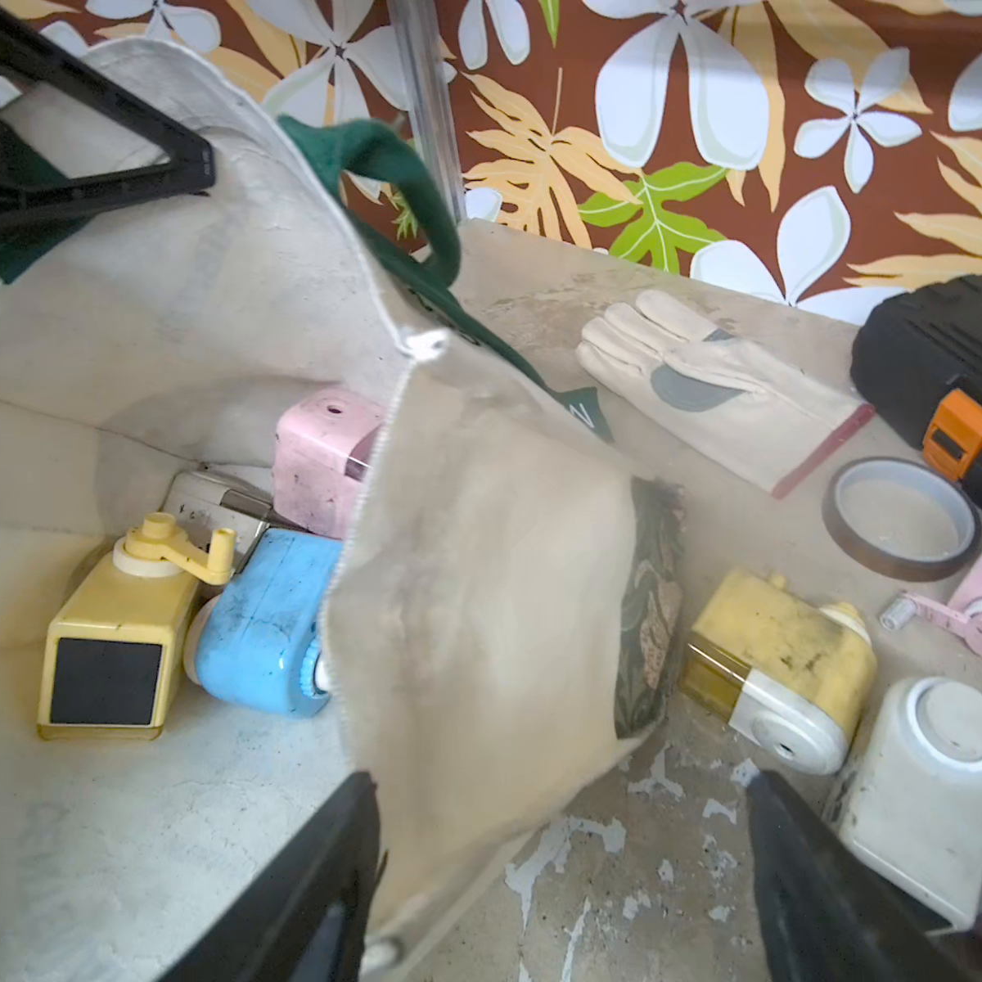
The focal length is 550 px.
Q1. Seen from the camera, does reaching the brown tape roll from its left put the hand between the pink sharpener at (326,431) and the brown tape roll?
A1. yes

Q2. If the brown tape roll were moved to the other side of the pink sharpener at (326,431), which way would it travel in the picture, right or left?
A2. left

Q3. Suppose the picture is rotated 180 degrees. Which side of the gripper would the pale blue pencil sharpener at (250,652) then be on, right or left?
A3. right

